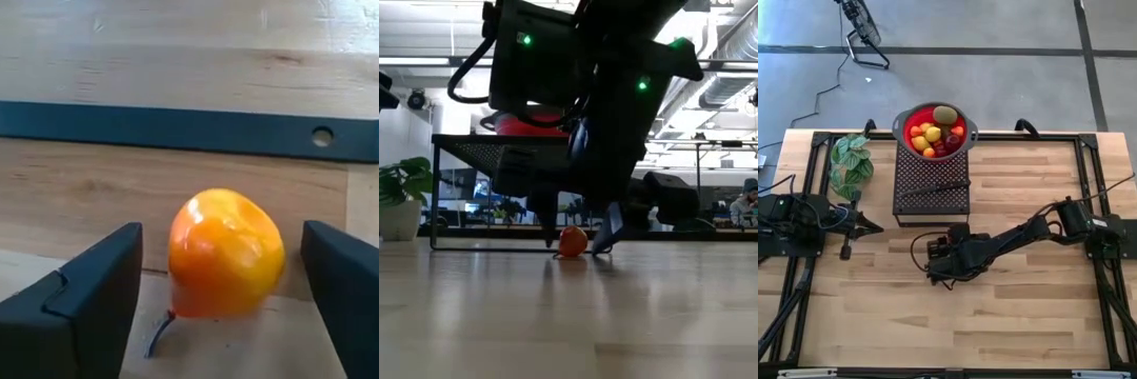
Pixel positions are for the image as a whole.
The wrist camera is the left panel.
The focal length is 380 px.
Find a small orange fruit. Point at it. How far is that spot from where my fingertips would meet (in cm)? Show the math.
Where the fingertips would meet: pixel (230, 234), depth: about 10.9 cm
Small orange fruit: pixel (226, 252), depth: about 9.2 cm
Forward = object depth - fingertip depth = 9.2 - 10.9 = -1.7 cm
Right of the fingertips: about -0.3 cm
Down from the fingertips: about 0.2 cm
Distance = sqrt(forward^2 + right^2 + down^2) = sqrt((-1.7)^2 + (-0.3)^2 + 0.2^2) = 1.7 cm
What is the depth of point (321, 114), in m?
0.128
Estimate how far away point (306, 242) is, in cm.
10.3
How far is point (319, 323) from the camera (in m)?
0.103
